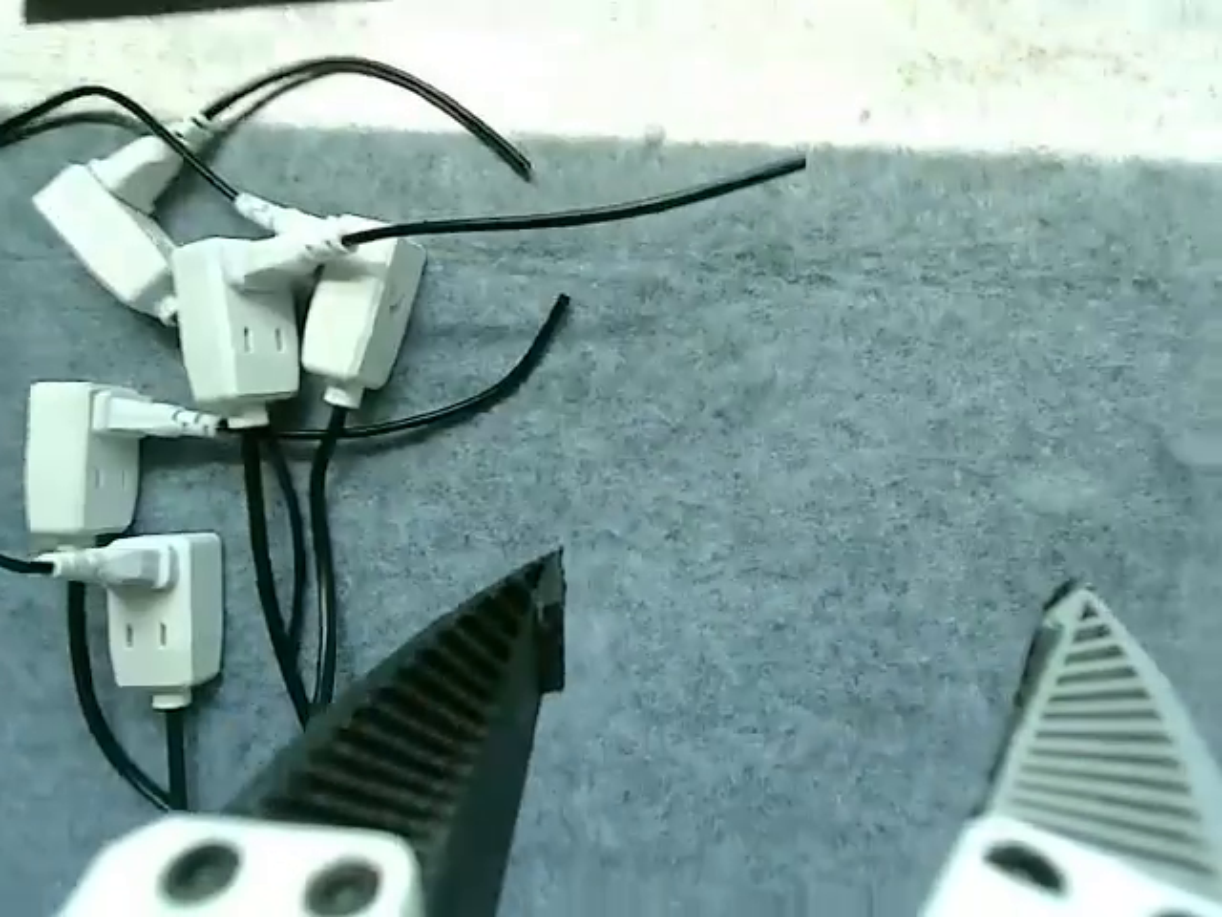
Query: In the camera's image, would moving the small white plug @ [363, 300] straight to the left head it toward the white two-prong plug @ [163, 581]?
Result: yes
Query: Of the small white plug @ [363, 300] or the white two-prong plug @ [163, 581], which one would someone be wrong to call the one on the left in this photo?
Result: the small white plug
